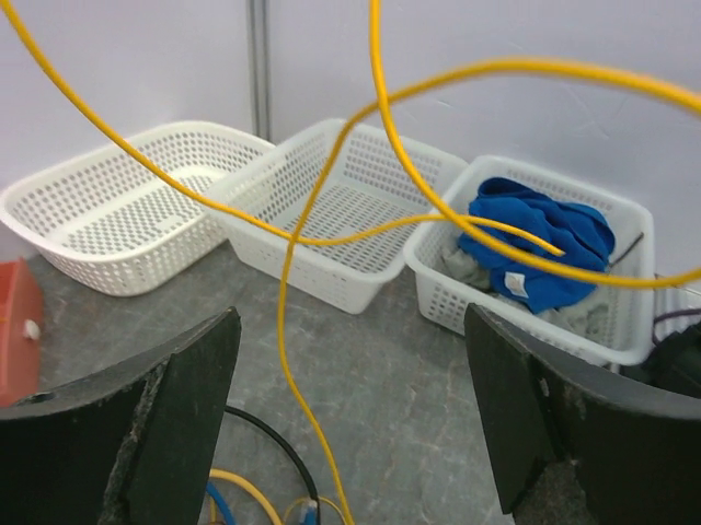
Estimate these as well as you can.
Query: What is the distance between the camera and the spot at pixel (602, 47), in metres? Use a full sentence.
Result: The spot at pixel (602, 47) lies at roughly 0.559 m from the camera.
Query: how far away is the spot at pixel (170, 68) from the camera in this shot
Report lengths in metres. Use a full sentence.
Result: The spot at pixel (170, 68) sits 0.679 m from the camera.
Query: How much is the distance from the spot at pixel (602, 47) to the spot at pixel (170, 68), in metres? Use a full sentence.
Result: In the real scene, the spot at pixel (602, 47) and the spot at pixel (170, 68) are separated by 0.634 m, point to point.
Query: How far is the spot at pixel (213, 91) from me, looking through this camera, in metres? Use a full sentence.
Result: From the viewpoint of this photo, the spot at pixel (213, 91) is 0.773 m away.
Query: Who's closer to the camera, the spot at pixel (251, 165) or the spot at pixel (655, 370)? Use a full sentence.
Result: The nearer to the camera, of the spot at pixel (251, 165) and the spot at pixel (655, 370), is the spot at pixel (655, 370).
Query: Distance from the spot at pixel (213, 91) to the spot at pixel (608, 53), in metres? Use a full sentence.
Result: The distance from the spot at pixel (608, 53) to the spot at pixel (213, 91) is 0.631 m.
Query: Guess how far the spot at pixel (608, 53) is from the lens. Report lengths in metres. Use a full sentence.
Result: The camera depth at the spot at pixel (608, 53) is 0.560 m.
